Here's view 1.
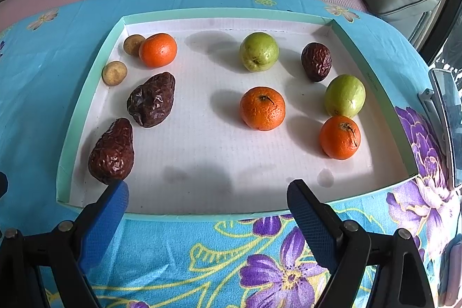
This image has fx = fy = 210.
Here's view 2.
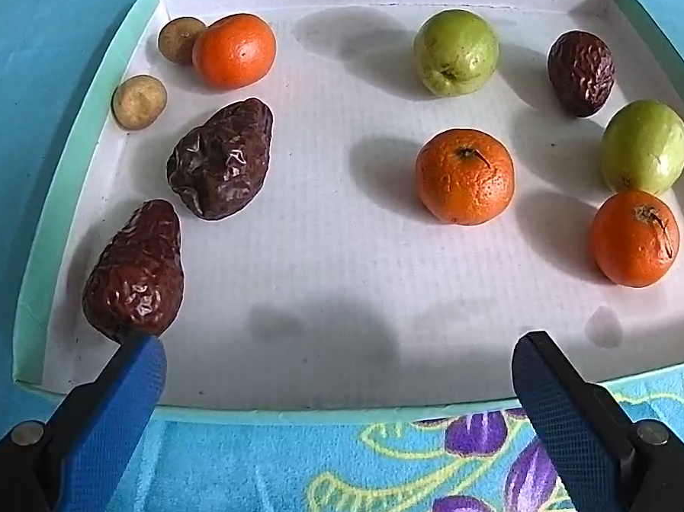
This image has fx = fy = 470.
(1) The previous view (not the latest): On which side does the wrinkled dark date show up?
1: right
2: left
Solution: 2
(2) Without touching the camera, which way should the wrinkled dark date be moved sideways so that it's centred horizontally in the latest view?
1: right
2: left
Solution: 1
